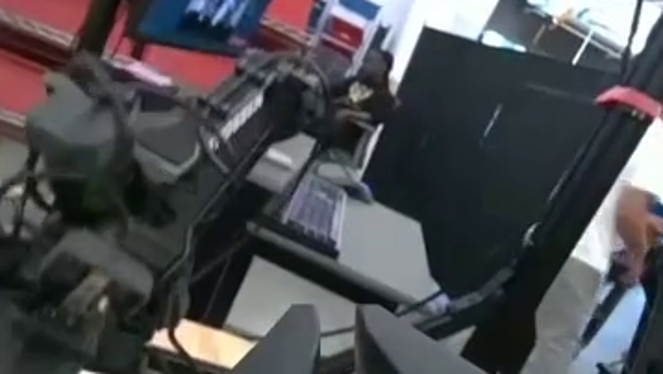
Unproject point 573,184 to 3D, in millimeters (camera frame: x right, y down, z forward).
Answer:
(237, -1, 614)

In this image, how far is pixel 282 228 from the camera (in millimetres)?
1023

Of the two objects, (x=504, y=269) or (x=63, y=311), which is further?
(x=504, y=269)

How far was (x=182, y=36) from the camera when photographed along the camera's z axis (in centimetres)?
114.7

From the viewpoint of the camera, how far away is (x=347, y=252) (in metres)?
1.069

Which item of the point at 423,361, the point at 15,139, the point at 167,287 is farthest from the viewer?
the point at 15,139

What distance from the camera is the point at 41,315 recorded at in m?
0.319

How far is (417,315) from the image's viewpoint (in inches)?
25.95

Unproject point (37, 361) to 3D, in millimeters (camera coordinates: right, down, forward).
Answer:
(-165, 98, 317)

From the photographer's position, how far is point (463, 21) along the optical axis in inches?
196.58

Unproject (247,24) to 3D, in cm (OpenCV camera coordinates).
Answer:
(-20.9, -39.3, 148.1)

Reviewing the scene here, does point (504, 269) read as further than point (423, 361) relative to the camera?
Yes

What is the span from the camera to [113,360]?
0.555m

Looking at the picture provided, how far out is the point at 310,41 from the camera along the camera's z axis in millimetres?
2377

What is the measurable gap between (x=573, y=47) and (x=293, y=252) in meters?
4.424

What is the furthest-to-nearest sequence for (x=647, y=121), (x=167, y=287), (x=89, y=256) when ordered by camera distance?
(x=647, y=121) → (x=167, y=287) → (x=89, y=256)

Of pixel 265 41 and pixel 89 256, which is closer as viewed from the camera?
pixel 89 256

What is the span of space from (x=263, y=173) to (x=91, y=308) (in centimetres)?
72.5

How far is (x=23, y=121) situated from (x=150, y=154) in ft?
6.974

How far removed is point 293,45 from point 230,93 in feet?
6.179

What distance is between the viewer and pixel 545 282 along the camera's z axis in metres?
0.622

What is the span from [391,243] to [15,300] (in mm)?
988

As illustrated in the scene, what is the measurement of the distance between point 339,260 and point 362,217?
1.073ft
